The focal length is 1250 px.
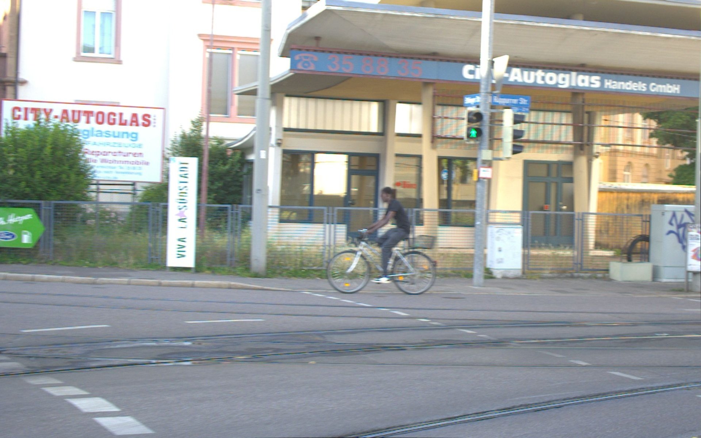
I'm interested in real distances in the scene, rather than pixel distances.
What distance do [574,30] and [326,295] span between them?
7866 mm

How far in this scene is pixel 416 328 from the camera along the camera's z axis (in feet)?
48.0

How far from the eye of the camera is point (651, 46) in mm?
24818

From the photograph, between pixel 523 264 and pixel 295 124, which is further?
pixel 295 124

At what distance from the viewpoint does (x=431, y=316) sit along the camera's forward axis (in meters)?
16.1

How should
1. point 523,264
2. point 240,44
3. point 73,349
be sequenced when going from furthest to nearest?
point 240,44 → point 523,264 → point 73,349

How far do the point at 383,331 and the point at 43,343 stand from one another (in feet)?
12.6

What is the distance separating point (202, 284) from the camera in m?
21.0

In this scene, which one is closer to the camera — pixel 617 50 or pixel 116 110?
pixel 617 50

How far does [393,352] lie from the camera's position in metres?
12.3

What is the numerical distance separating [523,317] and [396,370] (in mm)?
5711

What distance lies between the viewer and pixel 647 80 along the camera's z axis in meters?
25.8

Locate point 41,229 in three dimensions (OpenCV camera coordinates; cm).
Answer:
(-585, 29, 2385)

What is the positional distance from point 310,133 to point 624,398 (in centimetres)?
2544

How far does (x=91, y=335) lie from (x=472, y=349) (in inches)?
154

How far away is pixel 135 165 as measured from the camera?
34.1 meters

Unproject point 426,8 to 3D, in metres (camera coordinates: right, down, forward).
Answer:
(1.57, -4.10, 25.05)

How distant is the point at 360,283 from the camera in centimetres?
2026

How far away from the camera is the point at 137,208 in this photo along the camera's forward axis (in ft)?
136

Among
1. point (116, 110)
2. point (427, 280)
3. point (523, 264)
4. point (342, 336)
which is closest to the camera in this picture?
point (342, 336)

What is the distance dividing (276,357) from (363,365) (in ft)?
2.72

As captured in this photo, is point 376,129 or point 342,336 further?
point 376,129

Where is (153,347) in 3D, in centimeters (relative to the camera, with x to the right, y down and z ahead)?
(-186, 127, 1200)
